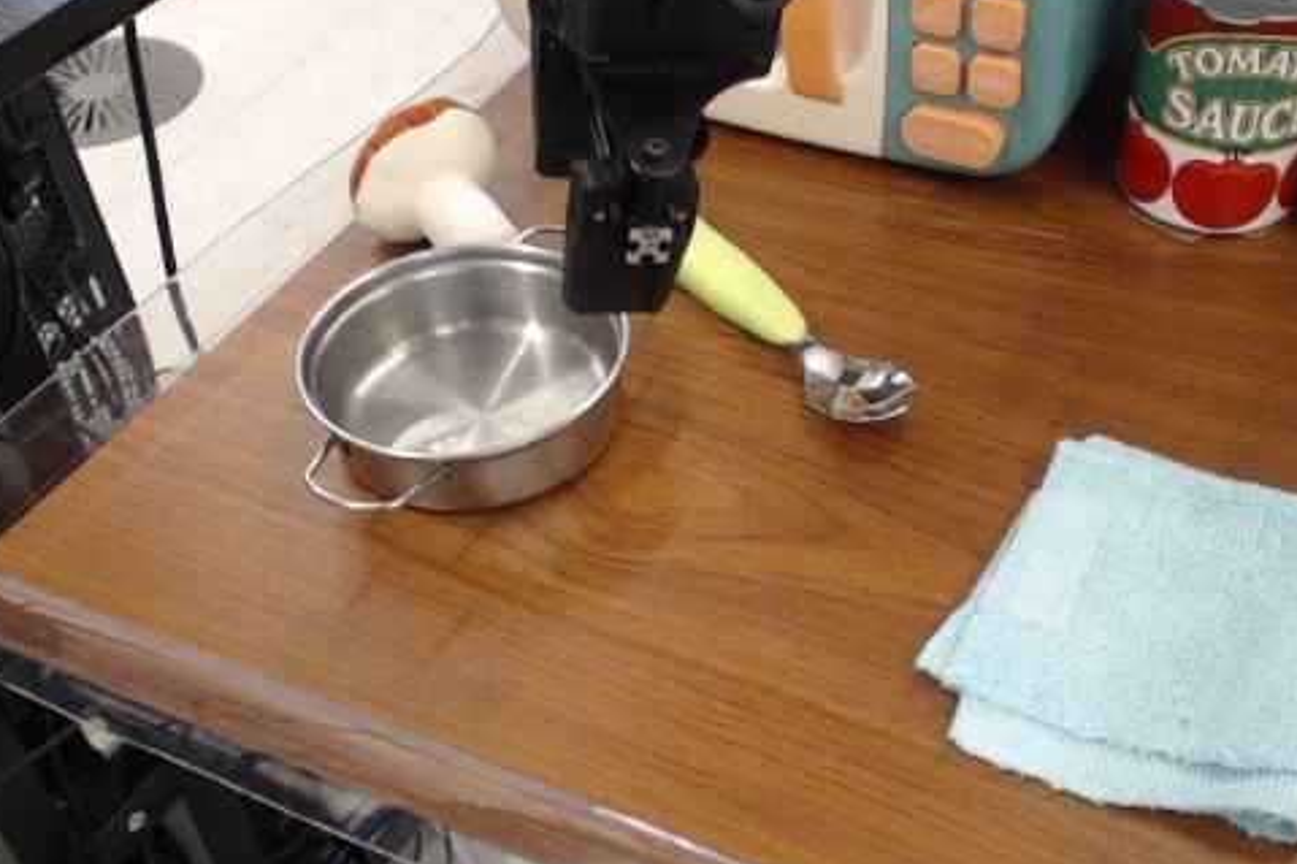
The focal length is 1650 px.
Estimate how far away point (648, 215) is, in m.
0.379
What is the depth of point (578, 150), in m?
0.455
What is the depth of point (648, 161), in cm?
36.7
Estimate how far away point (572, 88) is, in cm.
43.8
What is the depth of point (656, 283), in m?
0.420
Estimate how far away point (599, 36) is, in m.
0.377
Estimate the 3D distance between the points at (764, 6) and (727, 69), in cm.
1.8
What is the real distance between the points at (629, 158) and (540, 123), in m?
0.087
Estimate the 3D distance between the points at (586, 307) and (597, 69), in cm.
6.0
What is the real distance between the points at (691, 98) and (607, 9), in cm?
2.7
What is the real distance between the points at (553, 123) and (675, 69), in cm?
6.8
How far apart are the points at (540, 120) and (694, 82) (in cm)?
7.3
